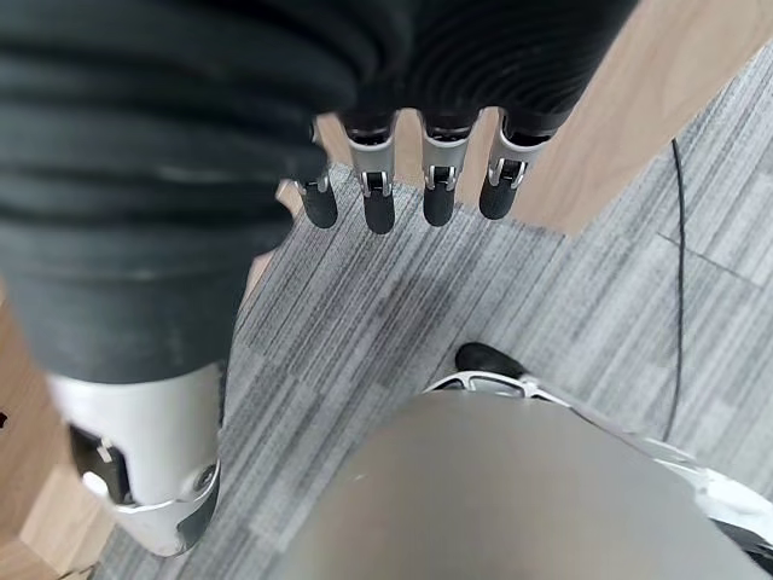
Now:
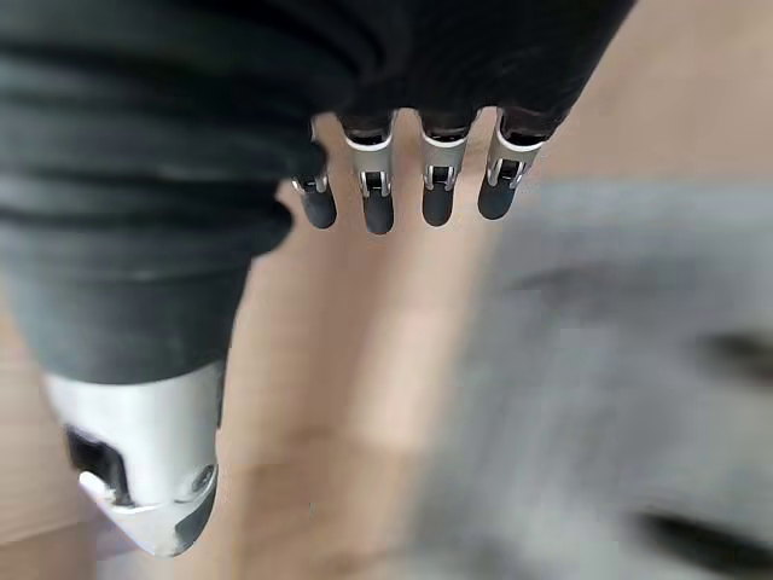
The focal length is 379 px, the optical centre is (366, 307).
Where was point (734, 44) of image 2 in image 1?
hidden
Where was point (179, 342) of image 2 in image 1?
on the gripper
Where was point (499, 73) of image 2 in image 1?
on the gripper
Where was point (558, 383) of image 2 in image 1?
[372, 370]
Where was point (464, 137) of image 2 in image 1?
on the gripper
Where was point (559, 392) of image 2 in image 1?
[372, 378]
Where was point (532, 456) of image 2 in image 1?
[339, 439]
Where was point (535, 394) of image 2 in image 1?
[351, 379]
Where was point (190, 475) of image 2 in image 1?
on the gripper
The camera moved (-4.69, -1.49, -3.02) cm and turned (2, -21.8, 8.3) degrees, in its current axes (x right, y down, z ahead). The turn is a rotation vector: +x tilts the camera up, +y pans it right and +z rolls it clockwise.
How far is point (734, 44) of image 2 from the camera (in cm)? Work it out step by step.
Same point in image 1: hidden, so can't triangulate
Depth by eye ≈ 25.6 cm
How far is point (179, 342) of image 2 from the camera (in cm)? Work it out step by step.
Same point in image 1: it moves with the camera, so can't triangulate
Depth by eye ≈ 6.2 cm
